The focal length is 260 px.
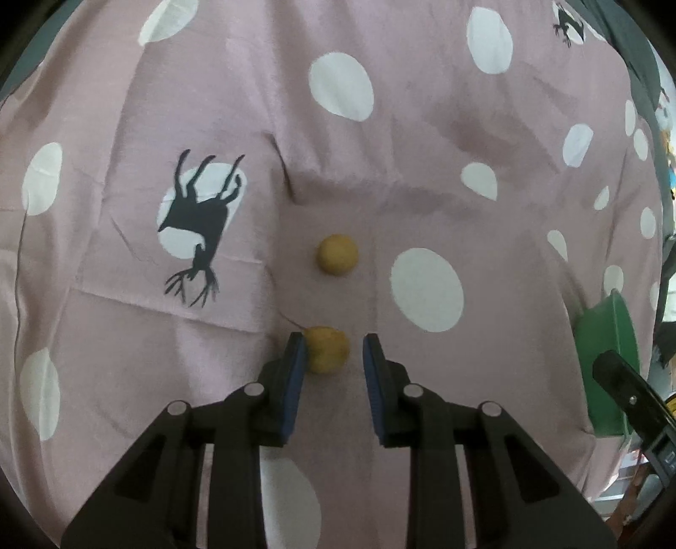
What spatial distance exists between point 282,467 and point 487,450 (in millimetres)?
82

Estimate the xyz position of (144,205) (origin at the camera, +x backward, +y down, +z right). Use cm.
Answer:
(-14.0, -5.0, -13.6)

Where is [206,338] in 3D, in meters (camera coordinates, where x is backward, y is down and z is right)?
(-0.117, 0.031, -0.067)

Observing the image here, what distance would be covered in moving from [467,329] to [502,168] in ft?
0.709

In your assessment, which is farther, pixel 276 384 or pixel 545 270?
pixel 545 270

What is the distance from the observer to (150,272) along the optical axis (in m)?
0.129

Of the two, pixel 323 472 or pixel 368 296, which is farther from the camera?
pixel 368 296

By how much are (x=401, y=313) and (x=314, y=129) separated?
14.2 cm

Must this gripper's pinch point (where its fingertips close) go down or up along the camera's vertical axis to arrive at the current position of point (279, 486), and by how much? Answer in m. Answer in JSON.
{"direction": "down", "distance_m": 0.055}

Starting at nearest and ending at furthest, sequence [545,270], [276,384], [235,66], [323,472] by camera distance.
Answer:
[276,384] < [323,472] < [235,66] < [545,270]

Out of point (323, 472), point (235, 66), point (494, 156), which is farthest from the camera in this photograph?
point (494, 156)

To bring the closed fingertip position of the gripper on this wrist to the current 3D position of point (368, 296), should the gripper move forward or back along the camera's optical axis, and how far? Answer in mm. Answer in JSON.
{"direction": "forward", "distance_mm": 40}

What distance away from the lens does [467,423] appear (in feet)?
0.208

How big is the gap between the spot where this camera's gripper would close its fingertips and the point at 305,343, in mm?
19

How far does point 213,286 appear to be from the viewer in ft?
0.418

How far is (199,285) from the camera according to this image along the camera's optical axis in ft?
0.426

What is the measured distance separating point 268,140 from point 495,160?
0.852 feet

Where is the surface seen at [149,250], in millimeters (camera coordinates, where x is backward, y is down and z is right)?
(-134, -17, -122)

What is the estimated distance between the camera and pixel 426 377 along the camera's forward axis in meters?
0.156

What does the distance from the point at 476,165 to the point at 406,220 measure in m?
0.146

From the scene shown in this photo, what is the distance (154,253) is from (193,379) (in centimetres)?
8.2

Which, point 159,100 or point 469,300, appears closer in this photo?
point 159,100

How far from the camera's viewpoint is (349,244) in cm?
16.0

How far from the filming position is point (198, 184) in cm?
15.0

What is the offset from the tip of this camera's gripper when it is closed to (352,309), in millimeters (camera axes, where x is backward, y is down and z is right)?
(-32, -14, 9)

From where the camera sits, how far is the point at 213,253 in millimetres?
134

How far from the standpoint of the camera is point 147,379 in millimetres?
105
